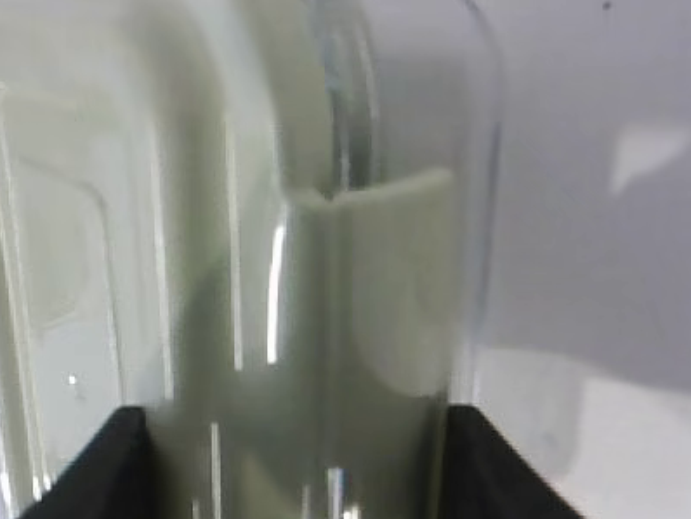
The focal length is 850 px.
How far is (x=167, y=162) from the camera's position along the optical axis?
0.09 meters

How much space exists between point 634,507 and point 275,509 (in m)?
0.07

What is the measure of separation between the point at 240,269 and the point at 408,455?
0.104 feet

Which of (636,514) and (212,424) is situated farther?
(636,514)

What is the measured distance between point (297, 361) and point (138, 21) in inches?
1.65

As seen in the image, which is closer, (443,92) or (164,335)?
(164,335)

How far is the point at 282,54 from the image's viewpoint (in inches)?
3.58

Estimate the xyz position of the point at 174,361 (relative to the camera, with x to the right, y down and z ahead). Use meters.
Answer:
(-0.021, 0.012, 0.102)

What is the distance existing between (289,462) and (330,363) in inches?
0.56

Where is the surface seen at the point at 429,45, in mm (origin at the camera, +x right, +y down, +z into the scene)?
(14, -36, 145)

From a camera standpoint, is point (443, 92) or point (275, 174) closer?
point (275, 174)

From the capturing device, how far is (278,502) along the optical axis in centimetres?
10.2

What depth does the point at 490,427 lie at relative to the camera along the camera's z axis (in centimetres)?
10.8

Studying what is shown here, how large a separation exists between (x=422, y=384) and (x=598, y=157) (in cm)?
4.8

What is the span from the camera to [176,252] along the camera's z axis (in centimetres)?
9.7

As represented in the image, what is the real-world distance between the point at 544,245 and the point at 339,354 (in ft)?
0.18

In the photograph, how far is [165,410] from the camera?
0.347 feet

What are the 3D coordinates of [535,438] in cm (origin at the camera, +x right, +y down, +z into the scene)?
(3.3, 3.1, 15.0)

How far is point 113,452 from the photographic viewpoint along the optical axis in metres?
0.10

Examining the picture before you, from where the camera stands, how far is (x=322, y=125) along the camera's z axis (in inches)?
3.56

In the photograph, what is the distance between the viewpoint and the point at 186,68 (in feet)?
0.30
